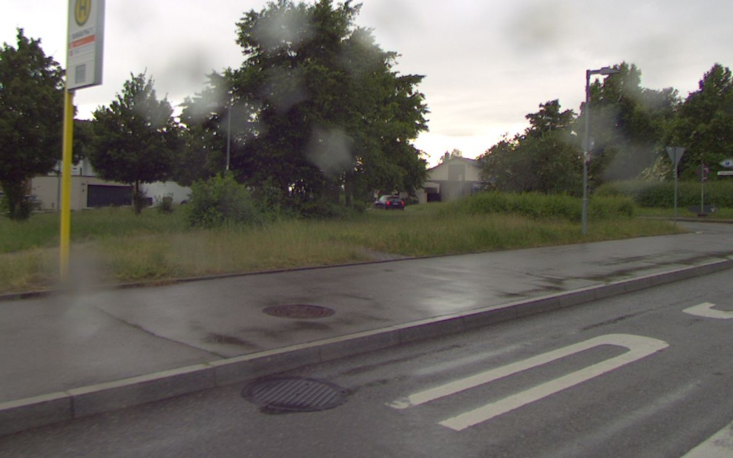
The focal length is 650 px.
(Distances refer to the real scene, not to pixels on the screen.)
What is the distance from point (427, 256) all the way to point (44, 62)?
54.2 feet

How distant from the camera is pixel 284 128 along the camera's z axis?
22.7 metres

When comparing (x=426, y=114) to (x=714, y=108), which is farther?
(x=714, y=108)

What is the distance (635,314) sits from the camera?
861cm

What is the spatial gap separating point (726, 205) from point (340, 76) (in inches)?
1008

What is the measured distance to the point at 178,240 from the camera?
11395mm

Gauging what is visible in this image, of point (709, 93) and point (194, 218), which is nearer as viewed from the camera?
point (194, 218)

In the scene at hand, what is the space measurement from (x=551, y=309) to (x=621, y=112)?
48.5 metres

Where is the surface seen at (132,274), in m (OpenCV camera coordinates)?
(-3.07, 0.59, 8.25)

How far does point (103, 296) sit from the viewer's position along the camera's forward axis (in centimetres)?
720

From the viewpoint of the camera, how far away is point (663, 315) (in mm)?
8591

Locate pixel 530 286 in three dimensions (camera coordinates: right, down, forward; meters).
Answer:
(2.20, 0.75, 9.42)

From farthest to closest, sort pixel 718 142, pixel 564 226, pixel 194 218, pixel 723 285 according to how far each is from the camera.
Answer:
pixel 718 142
pixel 564 226
pixel 194 218
pixel 723 285

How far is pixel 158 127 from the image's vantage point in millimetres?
30850

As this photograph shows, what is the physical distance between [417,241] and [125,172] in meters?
21.2

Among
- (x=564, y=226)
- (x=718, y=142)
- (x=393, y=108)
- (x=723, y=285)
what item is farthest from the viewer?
(x=718, y=142)

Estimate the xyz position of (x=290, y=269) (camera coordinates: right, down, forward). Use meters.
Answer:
(-1.18, 0.61, 9.97)

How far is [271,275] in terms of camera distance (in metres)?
9.47

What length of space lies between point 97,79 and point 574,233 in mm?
13746

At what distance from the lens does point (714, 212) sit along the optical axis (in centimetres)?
3553

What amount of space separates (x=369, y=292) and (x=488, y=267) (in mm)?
3423

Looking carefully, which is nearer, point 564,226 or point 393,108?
point 564,226

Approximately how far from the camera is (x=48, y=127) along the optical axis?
21.5 m
